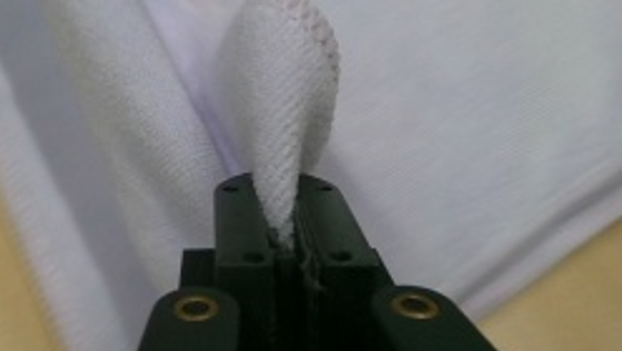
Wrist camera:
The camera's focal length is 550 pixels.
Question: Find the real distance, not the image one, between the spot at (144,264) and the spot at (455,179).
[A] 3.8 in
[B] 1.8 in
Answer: [A] 3.8 in

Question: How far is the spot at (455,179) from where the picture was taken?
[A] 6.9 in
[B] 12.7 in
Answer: [A] 6.9 in

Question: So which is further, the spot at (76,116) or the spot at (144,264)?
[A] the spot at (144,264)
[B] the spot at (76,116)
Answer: [B] the spot at (76,116)

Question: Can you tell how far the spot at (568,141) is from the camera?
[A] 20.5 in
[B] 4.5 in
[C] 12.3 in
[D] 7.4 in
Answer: [D] 7.4 in

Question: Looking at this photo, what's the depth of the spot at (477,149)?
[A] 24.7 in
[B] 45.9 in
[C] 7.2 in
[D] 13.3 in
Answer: [C] 7.2 in

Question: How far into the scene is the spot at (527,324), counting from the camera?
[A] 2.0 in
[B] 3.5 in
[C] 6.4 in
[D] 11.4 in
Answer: [C] 6.4 in

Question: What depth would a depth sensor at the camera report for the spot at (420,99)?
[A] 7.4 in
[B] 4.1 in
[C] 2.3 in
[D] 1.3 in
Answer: [A] 7.4 in

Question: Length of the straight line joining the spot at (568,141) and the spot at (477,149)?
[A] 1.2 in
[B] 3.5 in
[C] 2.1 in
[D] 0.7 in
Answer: [A] 1.2 in

